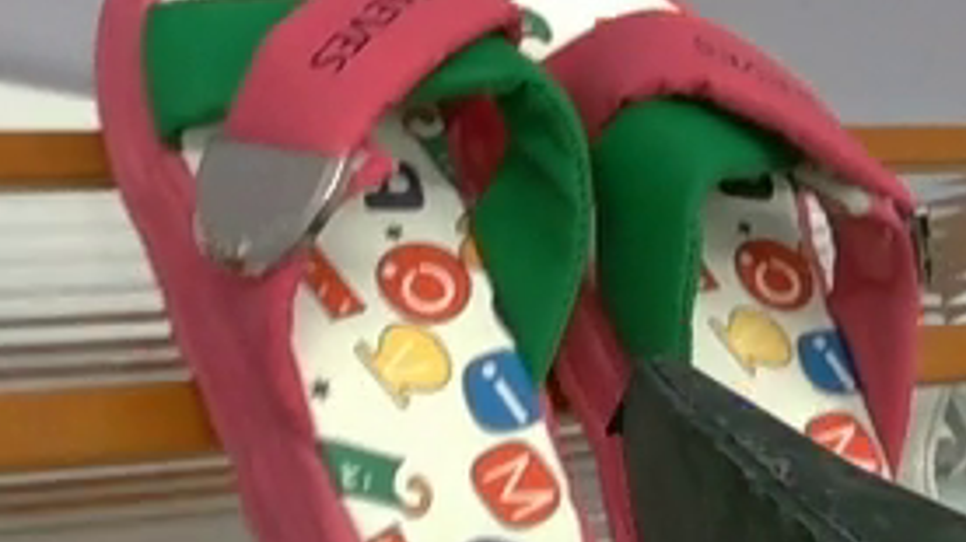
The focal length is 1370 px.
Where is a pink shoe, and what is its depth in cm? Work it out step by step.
Pixel: (295, 64)
Endpoints: (189, 365), (588, 211)
Apparent size = √((588 - 189)² + (365 - 211)²) = 428 px
Real size ≈ 11.2 cm
Depth = focal length × real size / apparent size = 1370 × 11.2 / 428 = 35.9 cm
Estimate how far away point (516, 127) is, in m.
0.369
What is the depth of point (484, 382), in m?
0.356
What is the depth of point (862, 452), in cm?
38.0
